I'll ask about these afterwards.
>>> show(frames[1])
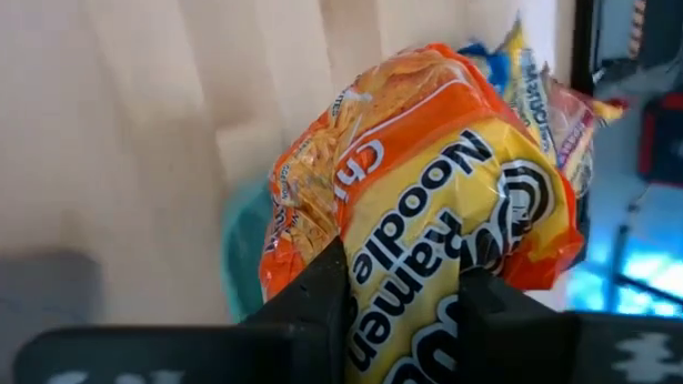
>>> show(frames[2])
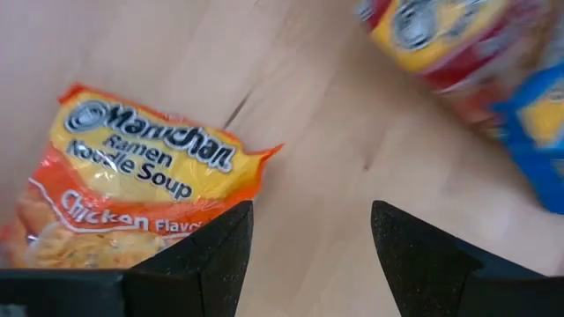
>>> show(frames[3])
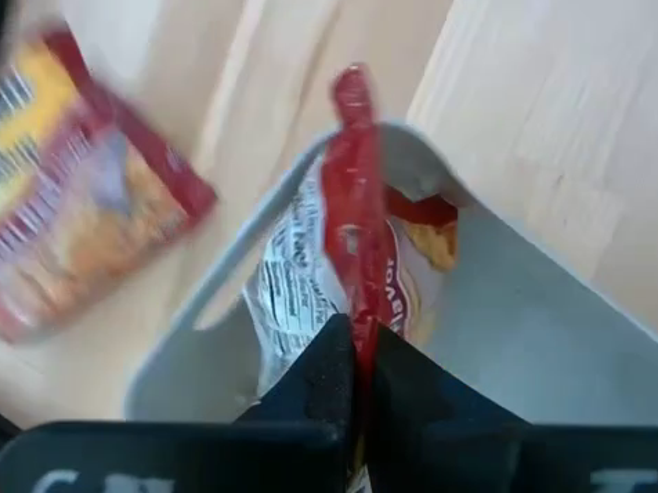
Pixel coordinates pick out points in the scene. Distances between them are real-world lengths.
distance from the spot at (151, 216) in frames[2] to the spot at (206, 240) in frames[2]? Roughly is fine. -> 0.08 m
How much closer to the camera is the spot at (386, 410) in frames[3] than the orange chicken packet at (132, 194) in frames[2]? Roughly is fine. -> 0.06 m
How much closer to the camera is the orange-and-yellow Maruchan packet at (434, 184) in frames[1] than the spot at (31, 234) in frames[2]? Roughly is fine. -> 0.06 m
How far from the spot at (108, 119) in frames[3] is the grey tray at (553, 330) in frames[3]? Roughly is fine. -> 0.22 m
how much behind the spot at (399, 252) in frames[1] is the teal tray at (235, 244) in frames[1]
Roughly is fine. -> 0.20 m
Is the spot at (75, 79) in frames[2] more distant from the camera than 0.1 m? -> yes
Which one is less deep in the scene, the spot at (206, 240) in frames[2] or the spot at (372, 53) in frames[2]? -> the spot at (206, 240) in frames[2]
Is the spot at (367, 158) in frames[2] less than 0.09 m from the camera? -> no
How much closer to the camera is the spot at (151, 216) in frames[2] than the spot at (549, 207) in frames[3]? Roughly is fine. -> 0.05 m
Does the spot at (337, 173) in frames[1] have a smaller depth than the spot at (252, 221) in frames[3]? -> yes
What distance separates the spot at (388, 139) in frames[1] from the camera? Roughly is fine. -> 0.09 m
